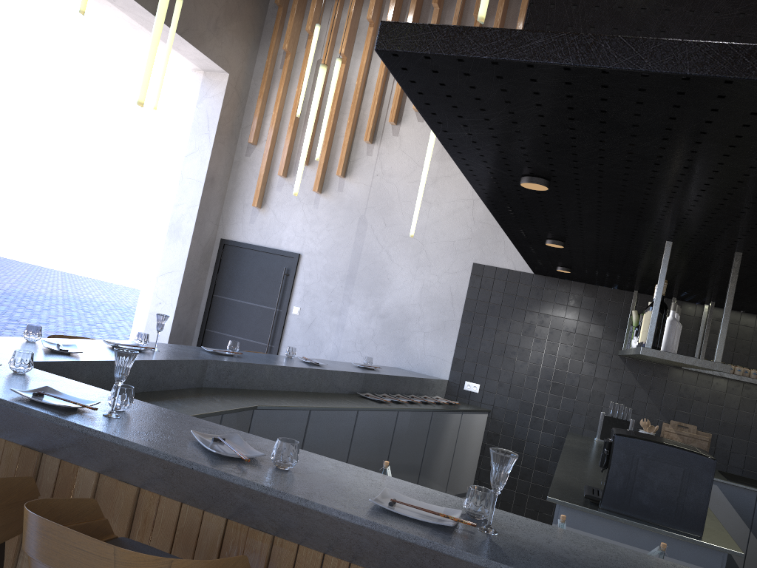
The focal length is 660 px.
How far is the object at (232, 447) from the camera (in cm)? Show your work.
Edges: (196, 439), (264, 453)
True size: about 22.0 cm
Size in the image = sqrt((264 - 196)^2 + (453 - 439)^2) = 69 px
Depth = focal length * true size / size in the image = 660 * 22.0 / 69 = 210.4 cm
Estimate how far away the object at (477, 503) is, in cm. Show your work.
Edges: (479, 485), (472, 520)
True size: about 10.6 cm
Size in the image = sqrt((479 - 472)^2 + (520 - 485)^2) = 36 px
Depth = focal length * true size / size in the image = 660 * 10.6 / 36 = 194.3 cm
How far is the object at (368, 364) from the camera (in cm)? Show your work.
Edges: (352, 363), (380, 367)
True size: about 25.5 cm
Size in the image = sqrt((380 - 352)^2 + (367 - 363)^2) = 28 px
Depth = focal length * true size / size in the image = 660 * 25.5 / 28 = 601.1 cm
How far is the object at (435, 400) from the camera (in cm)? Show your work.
Edges: (418, 398), (450, 401)
True size: about 29.7 cm
Size in the image = sqrt((450 - 418)^2 + (401 - 398)^2) = 32 px
Depth = focal length * true size / size in the image = 660 * 29.7 / 32 = 612.6 cm
